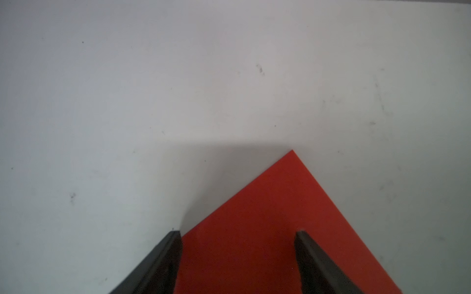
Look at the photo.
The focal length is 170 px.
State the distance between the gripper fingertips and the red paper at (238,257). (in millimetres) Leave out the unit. 9
